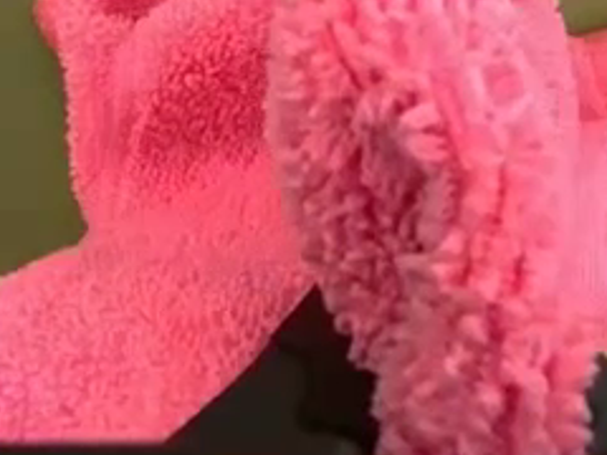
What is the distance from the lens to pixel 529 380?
6.6cm

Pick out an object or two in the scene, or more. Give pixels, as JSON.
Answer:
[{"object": "fuzzy pink microfiber towel", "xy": [436, 193]}]

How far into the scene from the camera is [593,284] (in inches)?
7.88

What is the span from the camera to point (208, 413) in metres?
0.064

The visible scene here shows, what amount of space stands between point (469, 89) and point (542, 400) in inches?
1.15

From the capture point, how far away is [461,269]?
0.237 feet

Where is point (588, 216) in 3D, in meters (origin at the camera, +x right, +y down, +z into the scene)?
(0.068, -0.003, 0.194)

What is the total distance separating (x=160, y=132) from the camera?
147 mm

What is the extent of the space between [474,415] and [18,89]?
0.161 metres

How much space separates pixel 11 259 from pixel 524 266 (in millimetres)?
162

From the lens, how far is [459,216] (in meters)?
0.074

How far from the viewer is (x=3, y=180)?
0.200 m

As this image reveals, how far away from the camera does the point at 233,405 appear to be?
0.211ft

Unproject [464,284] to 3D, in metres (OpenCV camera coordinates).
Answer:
(0.014, 0.005, 0.071)
